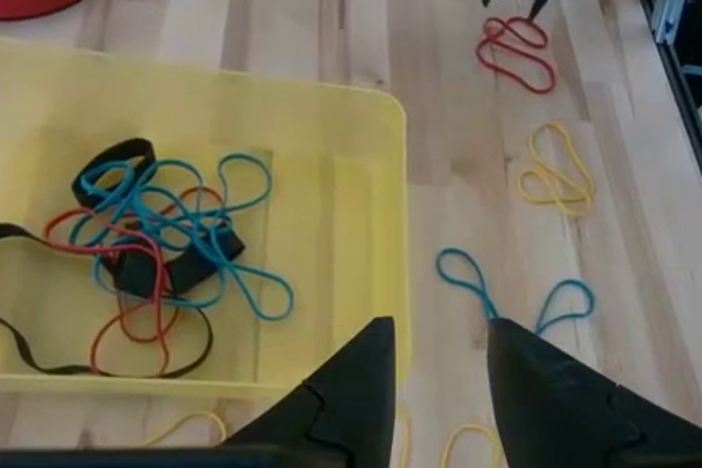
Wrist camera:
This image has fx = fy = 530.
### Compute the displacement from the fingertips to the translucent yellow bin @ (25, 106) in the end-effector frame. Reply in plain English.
Looks like 24.2 centimeters to the left, 2.8 centimeters up and 23.7 centimeters forward.

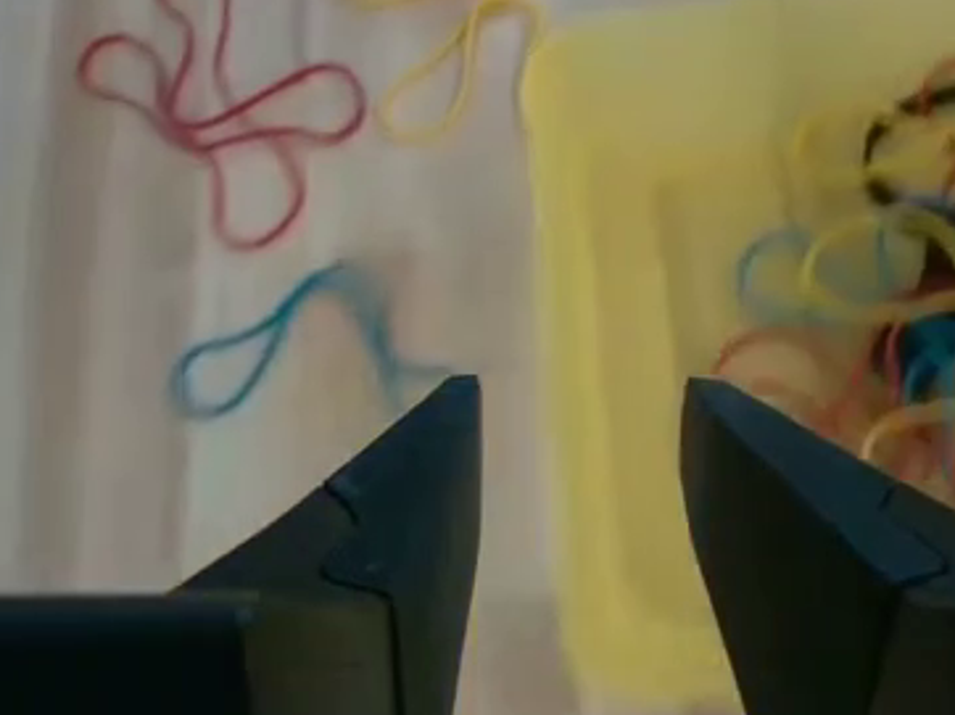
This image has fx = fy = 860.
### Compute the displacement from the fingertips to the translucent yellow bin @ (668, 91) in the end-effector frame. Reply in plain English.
Looks like 3.9 centimeters to the right, 1.3 centimeters up and 18.9 centimeters forward.

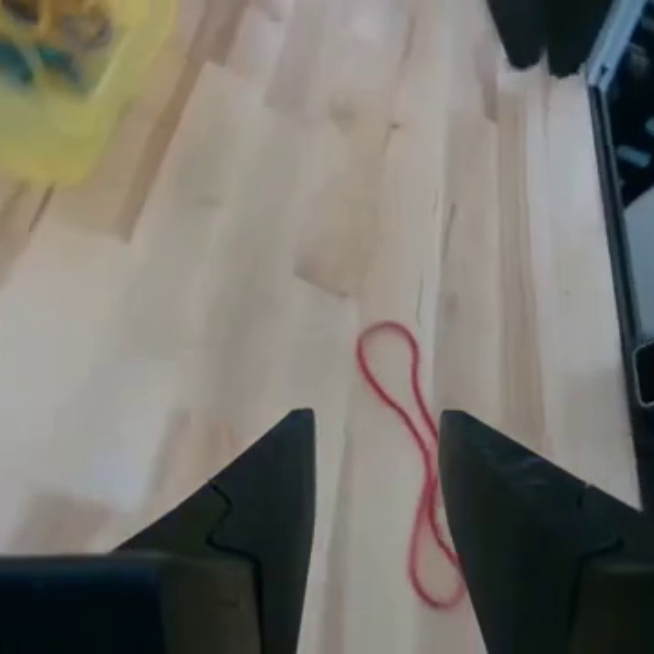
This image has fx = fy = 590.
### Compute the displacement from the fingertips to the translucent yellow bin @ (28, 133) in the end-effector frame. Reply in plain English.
Looks like 14.4 centimeters to the left, 5.0 centimeters up and 17.9 centimeters forward.

